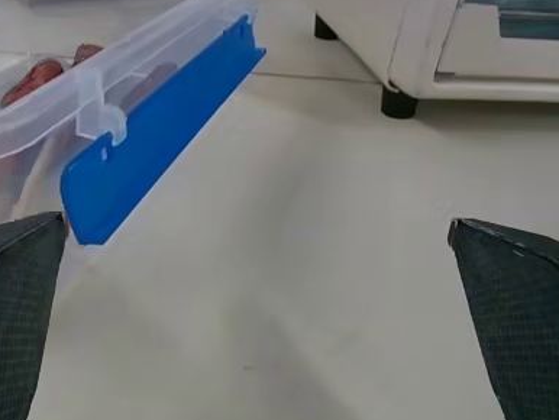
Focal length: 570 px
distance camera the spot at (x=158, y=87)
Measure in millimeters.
About 163 mm.
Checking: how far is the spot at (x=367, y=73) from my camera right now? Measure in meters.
About 0.336 m.
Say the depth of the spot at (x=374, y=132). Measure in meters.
About 0.274 m.
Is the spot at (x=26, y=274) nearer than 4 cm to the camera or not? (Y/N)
N.
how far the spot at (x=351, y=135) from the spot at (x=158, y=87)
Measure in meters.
About 0.125 m.
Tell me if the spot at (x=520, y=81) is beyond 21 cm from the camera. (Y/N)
Y.
